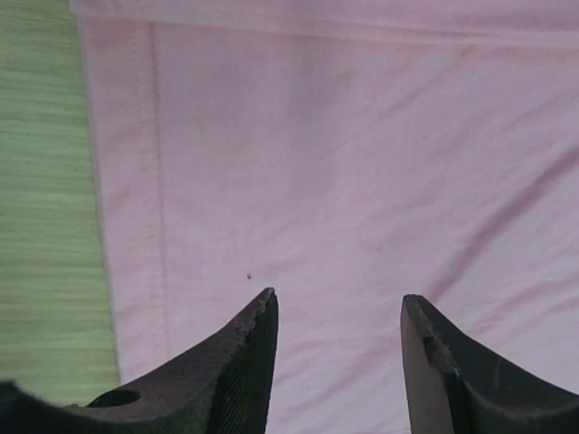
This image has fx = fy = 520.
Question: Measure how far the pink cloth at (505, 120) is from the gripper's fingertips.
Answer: about 12.6 centimetres

